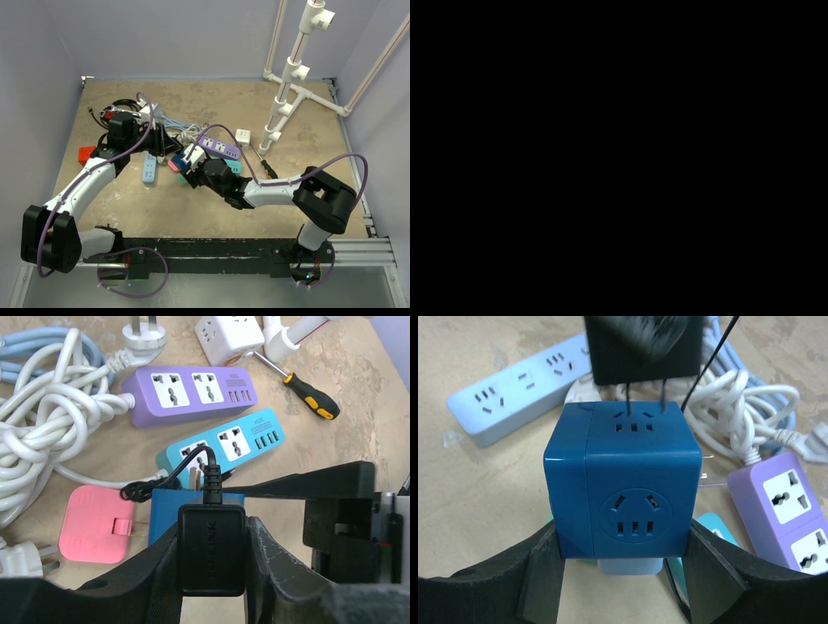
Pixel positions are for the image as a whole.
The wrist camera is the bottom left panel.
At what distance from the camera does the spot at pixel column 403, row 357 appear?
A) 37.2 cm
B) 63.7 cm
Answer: B) 63.7 cm
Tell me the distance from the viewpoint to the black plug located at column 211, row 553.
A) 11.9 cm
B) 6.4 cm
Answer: A) 11.9 cm
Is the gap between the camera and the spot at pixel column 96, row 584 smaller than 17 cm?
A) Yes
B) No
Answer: A) Yes
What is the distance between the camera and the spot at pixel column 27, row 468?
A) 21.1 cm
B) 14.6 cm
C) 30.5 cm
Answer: A) 21.1 cm
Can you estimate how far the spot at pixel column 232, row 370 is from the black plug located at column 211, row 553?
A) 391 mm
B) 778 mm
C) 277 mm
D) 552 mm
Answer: C) 277 mm
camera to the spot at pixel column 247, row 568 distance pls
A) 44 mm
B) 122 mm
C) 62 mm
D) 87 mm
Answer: B) 122 mm
